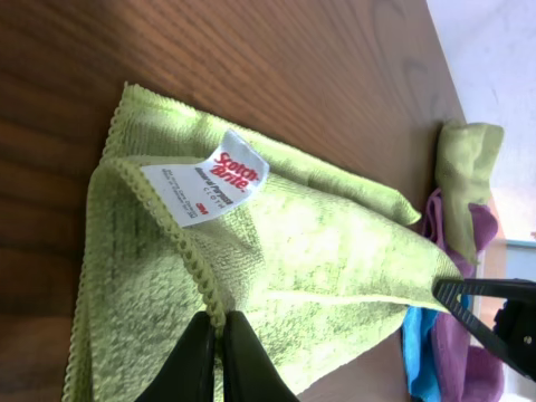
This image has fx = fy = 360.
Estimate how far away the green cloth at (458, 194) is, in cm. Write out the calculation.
Real span ≈ 16.6 cm
Edges: (448, 245), (474, 124)
Span in pixels = √((474 − 448)² + (245 − 124)²) = 124 px
Distance = focal length × real span ÷ span in pixels = 360 × 16.6 ÷ 124 = 48.2 cm
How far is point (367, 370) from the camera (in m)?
0.33
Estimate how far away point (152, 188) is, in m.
0.11
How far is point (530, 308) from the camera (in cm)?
25.9
